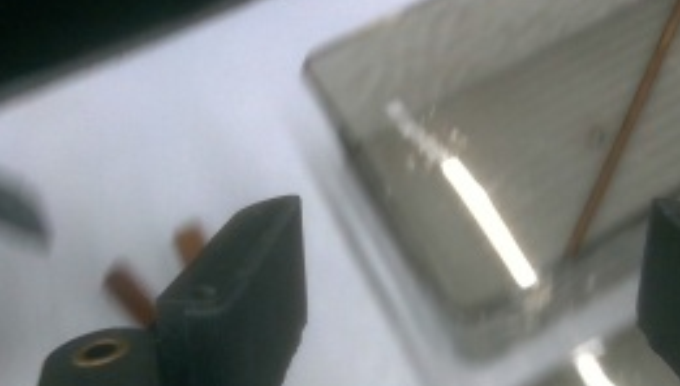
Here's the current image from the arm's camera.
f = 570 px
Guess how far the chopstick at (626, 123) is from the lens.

About 30.1 centimeters

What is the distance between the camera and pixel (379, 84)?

About 31.5 centimeters

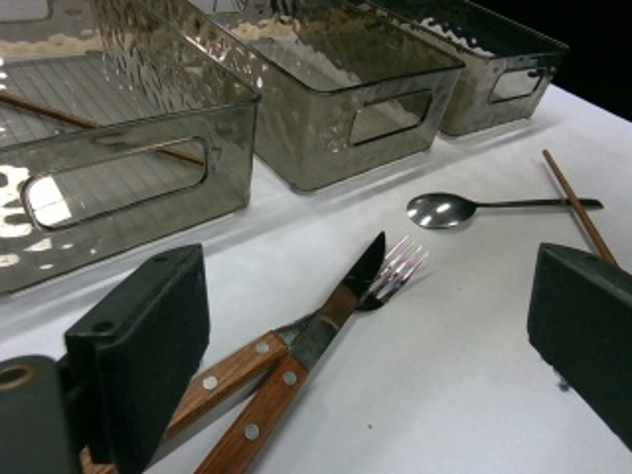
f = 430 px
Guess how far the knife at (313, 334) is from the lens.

About 20.4 centimeters

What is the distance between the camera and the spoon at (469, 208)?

About 31.1 centimeters

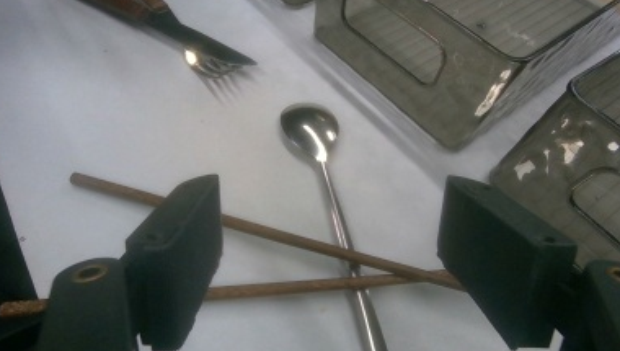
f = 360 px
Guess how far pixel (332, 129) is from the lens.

About 23.8 centimeters

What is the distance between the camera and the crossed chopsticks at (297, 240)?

About 18.7 centimeters

